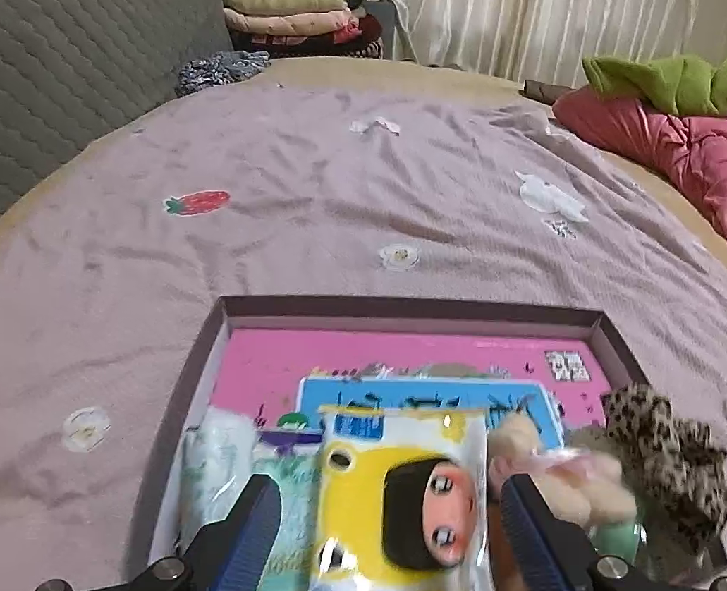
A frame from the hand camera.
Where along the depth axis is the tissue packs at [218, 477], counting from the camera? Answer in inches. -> Approx. 5.4 in.
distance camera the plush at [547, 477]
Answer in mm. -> Approx. 141 mm.
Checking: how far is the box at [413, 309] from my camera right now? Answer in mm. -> Approx. 314 mm.
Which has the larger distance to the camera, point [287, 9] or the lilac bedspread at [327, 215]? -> Point [287, 9].
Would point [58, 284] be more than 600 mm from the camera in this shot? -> No.
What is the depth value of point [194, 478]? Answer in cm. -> Approx. 13.9 cm.
